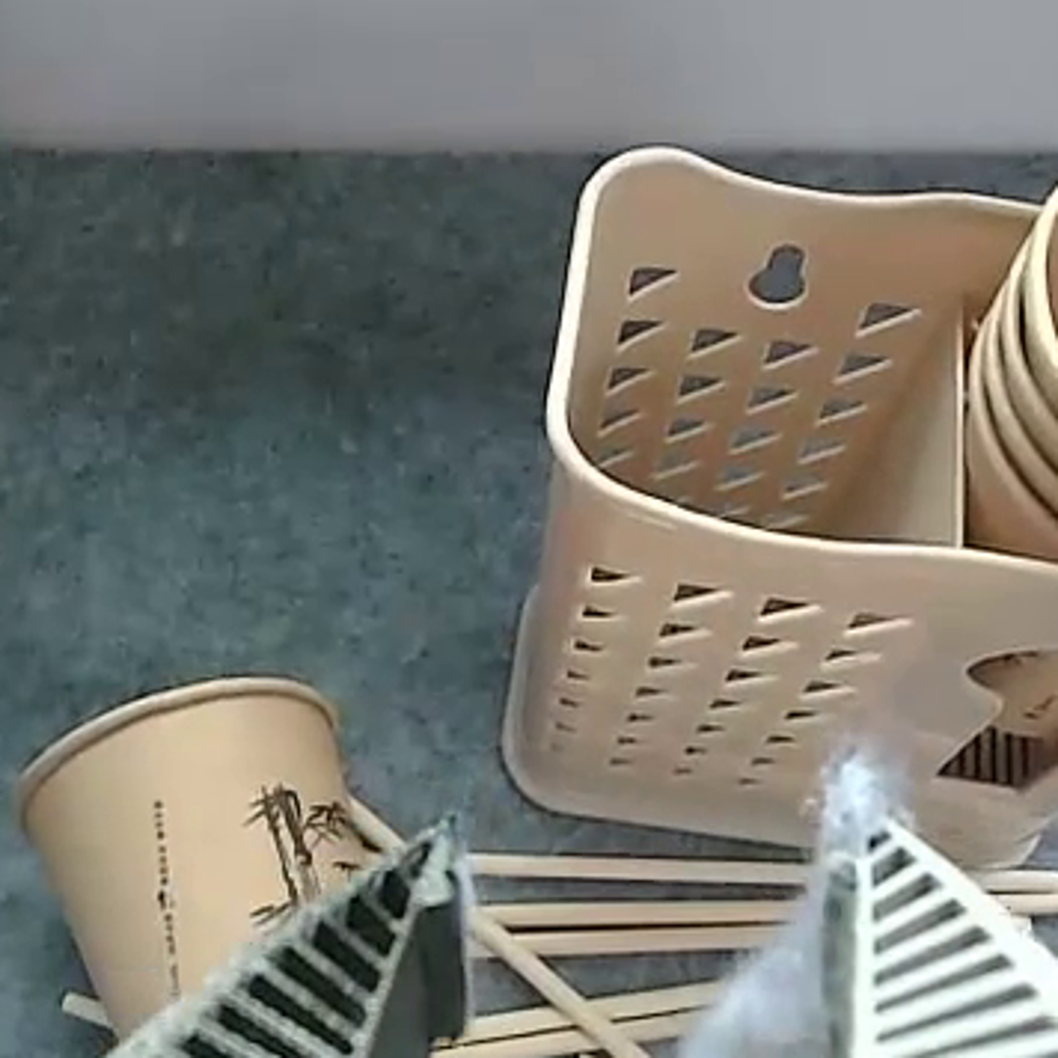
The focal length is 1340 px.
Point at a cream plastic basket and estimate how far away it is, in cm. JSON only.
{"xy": [762, 595], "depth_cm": 22.6}
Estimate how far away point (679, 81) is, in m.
0.432
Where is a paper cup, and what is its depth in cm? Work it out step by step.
Position in the image: (188, 818)
Edge pixels: (62, 897), (342, 774)
Apparent size = sqrt((342 - 62)^2 + (897 - 774)^2) = 306 px
Physical size: about 6.3 cm
Distance = focal length * physical size / apparent size = 1340 * 6.3 / 306 = 27.6 cm
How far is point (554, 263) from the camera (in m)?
0.428
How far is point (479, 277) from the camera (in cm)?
42.4
